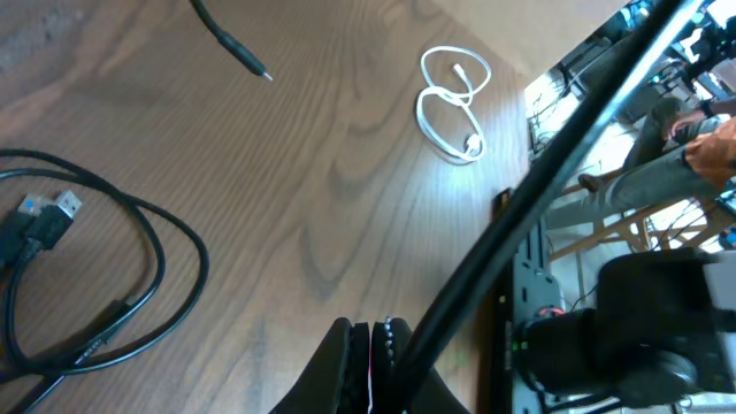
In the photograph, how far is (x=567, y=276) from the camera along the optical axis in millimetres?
1993

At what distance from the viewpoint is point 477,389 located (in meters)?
0.316

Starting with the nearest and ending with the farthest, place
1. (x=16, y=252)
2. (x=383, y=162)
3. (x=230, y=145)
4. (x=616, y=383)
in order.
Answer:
1. (x=16, y=252)
2. (x=616, y=383)
3. (x=230, y=145)
4. (x=383, y=162)

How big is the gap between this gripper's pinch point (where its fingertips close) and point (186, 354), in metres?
0.170

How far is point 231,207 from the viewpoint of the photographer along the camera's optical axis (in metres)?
0.274

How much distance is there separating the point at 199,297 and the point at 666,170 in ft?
6.019

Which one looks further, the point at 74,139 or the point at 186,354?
the point at 74,139

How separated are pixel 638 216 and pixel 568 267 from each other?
42.4cm

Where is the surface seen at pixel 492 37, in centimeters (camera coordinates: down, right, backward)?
(-30.6, 21.9, -66.8)

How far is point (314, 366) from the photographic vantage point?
6.9 centimetres

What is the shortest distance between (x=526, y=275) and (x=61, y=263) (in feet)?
1.224

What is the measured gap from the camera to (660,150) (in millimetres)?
1575

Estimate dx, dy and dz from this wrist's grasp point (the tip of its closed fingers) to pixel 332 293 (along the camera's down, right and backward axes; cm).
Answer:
(3.2, -2.8, -19.0)

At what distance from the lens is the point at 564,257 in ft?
6.778

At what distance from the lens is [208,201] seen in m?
0.267

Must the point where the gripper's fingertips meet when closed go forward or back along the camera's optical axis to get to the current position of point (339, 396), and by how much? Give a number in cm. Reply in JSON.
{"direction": "back", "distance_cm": 3.2}

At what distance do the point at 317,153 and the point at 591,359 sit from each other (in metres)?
0.272

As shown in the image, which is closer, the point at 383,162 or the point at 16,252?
the point at 16,252

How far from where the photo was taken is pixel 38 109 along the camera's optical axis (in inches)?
9.23

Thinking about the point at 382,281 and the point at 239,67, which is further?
the point at 239,67

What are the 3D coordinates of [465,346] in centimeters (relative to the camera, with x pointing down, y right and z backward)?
(12.4, 8.4, -33.1)

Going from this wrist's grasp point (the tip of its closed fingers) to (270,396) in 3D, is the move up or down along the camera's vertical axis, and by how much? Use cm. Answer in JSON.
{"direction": "down", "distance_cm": 8.3}

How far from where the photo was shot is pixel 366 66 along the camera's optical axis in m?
0.447

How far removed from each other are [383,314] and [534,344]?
5.07 inches

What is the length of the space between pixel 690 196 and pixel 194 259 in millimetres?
1856

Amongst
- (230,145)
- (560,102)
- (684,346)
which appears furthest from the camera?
(560,102)

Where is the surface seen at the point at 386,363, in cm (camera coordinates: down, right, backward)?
(3.3, 0.3, -7.8)
